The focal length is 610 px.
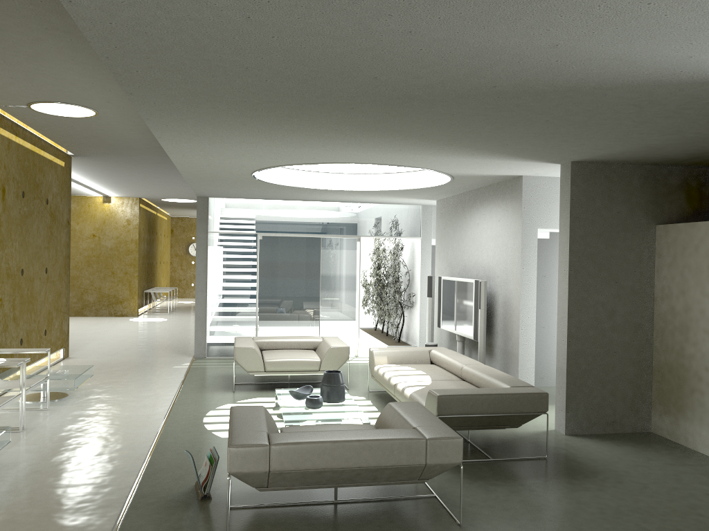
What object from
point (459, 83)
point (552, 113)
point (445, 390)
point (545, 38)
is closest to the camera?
point (545, 38)

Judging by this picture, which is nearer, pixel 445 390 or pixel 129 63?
pixel 129 63

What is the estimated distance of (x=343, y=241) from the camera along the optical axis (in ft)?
35.0

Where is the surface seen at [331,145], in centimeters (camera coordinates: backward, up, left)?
(-543, 106, 21)

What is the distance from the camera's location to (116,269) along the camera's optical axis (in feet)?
55.2

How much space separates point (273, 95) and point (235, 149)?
2.02m

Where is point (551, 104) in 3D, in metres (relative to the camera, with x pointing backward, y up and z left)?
(-3.87, 1.02, -1.24)

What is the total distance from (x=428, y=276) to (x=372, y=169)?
6.63ft

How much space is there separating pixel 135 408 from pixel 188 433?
1.22 meters

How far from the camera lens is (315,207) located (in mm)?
10618

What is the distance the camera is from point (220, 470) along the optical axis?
4.87m

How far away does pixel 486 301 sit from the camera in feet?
24.1

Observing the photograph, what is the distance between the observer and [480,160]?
609 centimetres

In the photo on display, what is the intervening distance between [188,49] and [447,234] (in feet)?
22.9

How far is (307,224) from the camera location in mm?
10593

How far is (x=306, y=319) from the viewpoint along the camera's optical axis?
34.7 ft

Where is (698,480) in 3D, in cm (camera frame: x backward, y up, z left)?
(-485, -170, -272)

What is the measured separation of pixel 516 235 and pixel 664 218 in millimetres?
1587

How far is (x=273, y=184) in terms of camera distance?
8.43 metres

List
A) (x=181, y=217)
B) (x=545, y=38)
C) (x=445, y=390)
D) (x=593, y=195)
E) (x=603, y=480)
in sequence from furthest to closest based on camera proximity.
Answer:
(x=181, y=217), (x=593, y=195), (x=445, y=390), (x=603, y=480), (x=545, y=38)

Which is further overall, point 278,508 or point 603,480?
point 603,480

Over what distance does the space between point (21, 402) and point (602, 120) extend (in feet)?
18.4

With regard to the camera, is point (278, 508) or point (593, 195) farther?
point (593, 195)
